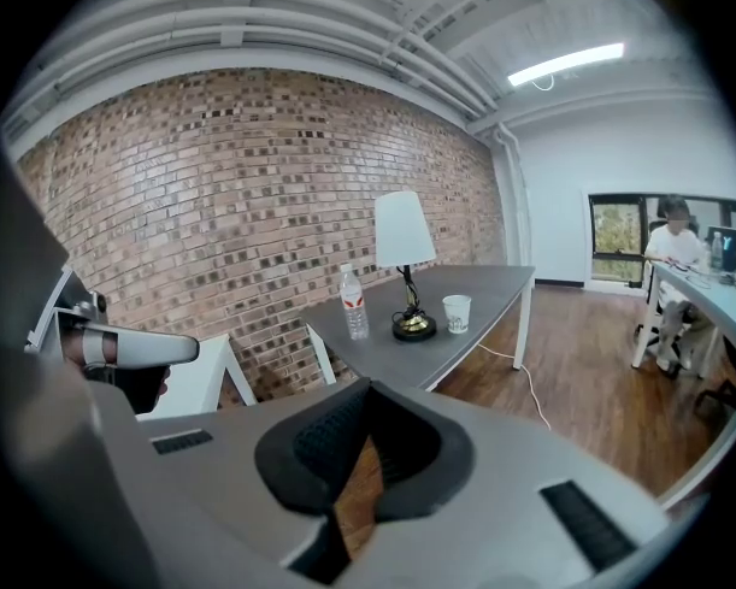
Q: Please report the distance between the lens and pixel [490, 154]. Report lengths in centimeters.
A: It's 212.2 cm away.
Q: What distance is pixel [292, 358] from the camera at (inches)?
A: About 38.4 in.
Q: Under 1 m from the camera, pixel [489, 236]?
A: No.
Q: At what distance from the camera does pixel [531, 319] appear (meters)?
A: It's roughly 1.562 m from the lens.
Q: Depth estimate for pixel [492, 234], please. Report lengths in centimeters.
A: Somewhere near 219.9 cm.
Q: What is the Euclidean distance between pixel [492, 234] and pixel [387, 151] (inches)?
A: About 76.5 in apart.
